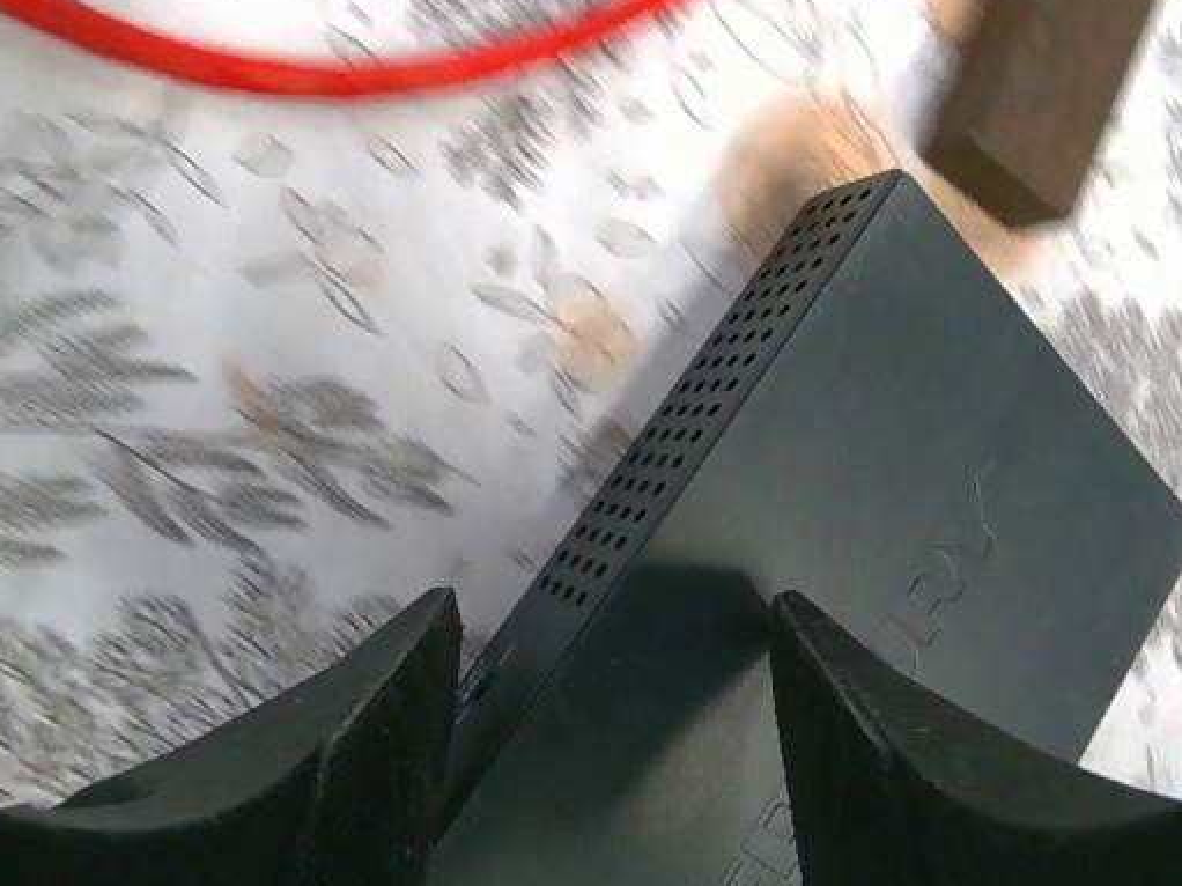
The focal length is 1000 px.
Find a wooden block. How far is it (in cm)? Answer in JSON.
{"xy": [1060, 26], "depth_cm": 18.5}
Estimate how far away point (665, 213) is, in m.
0.168
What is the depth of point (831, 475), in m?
0.154
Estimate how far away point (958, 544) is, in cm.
16.5
